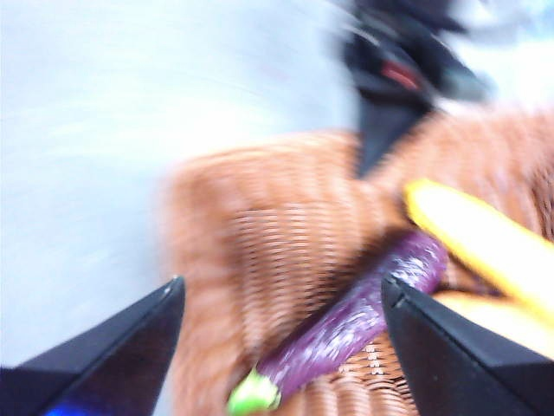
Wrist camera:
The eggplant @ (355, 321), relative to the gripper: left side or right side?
Right.
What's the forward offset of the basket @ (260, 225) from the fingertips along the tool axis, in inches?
About 5.7 inches.
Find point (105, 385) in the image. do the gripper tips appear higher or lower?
Higher.
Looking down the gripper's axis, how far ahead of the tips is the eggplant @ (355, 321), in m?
About 0.084 meters.
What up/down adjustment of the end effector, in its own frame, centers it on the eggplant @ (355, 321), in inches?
3.0 inches down.
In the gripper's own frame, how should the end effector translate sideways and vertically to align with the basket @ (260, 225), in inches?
0.6 inches left, then 1.5 inches down.
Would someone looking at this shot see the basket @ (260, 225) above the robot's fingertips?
Yes.
